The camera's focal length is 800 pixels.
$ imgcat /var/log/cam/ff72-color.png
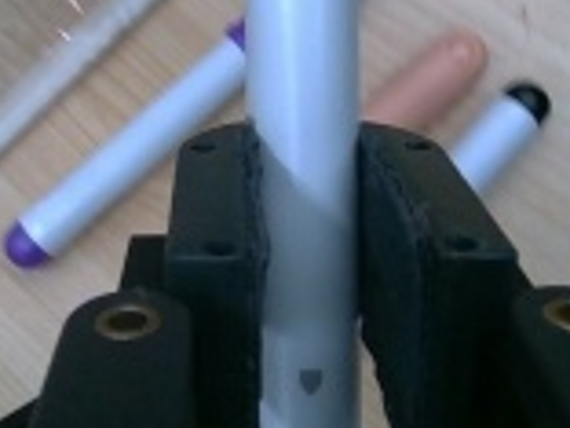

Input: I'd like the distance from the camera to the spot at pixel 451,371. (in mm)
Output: 79 mm
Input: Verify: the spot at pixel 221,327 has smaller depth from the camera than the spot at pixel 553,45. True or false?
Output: True
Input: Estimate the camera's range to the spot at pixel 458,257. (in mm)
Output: 76 mm
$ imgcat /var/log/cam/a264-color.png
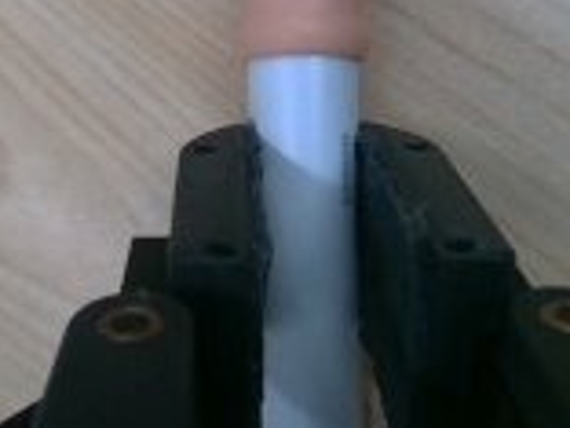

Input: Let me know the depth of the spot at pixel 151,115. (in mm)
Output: 119 mm
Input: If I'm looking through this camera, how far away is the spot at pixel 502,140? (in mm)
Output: 115 mm
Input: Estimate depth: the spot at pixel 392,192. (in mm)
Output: 79 mm
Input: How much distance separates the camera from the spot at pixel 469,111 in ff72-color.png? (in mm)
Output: 235 mm
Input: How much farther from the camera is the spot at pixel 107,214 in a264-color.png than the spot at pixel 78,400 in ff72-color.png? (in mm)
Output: 59 mm
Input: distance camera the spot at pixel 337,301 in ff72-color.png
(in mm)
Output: 106 mm
